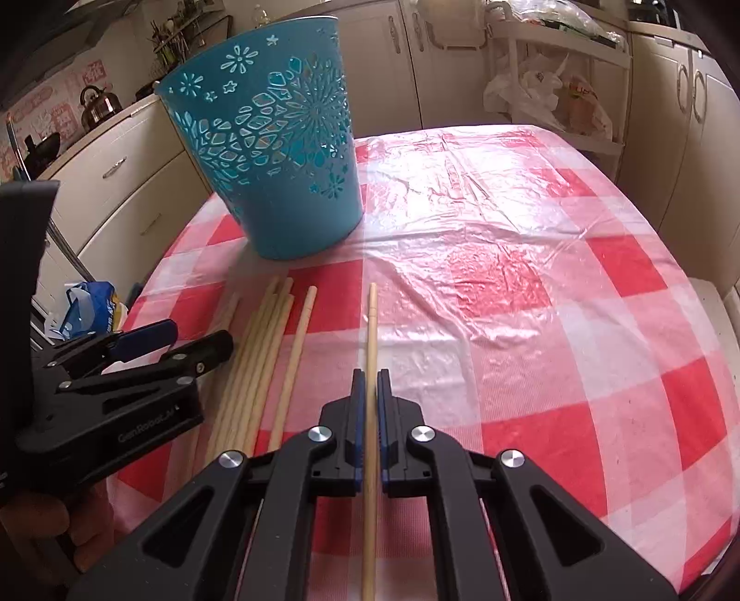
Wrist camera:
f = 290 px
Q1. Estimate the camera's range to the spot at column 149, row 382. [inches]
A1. around 3.6 inches

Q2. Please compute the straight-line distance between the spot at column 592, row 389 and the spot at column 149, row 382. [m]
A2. around 0.202 meters

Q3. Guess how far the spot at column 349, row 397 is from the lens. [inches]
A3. around 4.0 inches

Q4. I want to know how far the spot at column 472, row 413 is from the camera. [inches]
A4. around 4.5 inches

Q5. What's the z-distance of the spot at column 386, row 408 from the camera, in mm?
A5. around 93 millimeters

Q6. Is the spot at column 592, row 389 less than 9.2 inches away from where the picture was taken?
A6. yes

